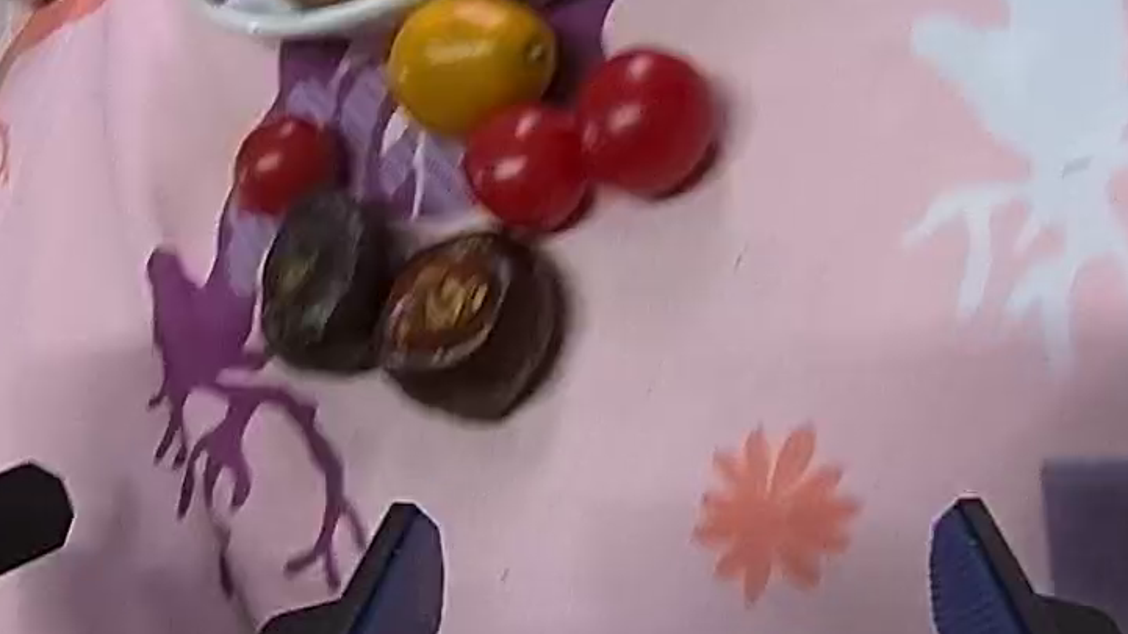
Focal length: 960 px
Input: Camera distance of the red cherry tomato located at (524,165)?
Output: about 20.7 centimeters
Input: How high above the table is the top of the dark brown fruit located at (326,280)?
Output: about 2.0 centimeters
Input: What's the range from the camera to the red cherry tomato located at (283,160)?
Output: about 24.2 centimeters
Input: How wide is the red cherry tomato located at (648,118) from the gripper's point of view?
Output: about 2.9 centimeters
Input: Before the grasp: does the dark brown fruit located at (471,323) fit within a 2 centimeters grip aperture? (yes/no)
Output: no
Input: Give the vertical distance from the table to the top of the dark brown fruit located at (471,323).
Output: about 1.9 centimeters
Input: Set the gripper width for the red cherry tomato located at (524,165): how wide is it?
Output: about 2.8 centimeters
